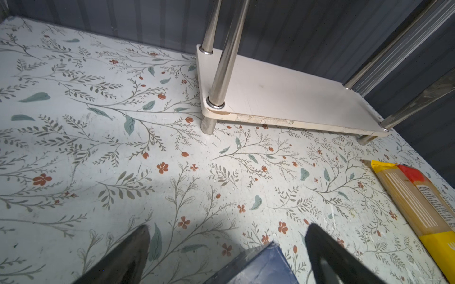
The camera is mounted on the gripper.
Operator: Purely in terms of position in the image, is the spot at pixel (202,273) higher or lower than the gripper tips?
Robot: lower
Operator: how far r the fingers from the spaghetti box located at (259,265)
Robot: 6.6 centimeters
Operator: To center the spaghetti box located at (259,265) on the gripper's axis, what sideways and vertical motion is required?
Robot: right by 2.8 centimeters; down by 5.9 centimeters
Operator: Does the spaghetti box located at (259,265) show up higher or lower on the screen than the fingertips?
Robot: lower
